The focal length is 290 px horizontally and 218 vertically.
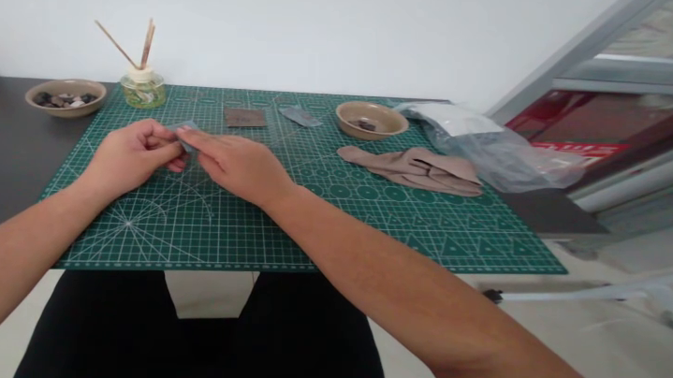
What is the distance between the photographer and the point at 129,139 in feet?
0.82

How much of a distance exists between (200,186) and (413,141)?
1.234ft

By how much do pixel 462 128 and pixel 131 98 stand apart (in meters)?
0.53

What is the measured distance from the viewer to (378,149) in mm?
513

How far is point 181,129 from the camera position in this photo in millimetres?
299

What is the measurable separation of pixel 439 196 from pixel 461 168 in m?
0.07

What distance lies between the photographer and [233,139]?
0.980 ft

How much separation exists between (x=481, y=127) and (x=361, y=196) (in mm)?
288

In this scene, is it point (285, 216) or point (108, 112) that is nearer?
point (285, 216)

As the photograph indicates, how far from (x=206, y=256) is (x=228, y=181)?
105 millimetres

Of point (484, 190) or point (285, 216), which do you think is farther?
point (484, 190)

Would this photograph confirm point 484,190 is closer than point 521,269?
No

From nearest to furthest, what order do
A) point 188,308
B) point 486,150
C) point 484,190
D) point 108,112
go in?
point 108,112
point 484,190
point 486,150
point 188,308

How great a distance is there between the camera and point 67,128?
0.35 meters

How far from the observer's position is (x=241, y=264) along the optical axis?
1.011ft

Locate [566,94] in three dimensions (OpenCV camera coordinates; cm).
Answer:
(96.8, -57.6, 164.8)

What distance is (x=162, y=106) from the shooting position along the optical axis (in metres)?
0.42

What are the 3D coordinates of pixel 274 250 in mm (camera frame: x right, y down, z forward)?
(-67, 89, 331)

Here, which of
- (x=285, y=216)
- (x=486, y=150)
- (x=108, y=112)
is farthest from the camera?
(x=486, y=150)

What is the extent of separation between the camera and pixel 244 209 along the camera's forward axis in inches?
13.46

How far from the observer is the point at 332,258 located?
12.11 inches

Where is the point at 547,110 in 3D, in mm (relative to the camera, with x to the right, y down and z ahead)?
(951, -514, 1749)

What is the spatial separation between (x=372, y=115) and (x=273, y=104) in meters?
0.17
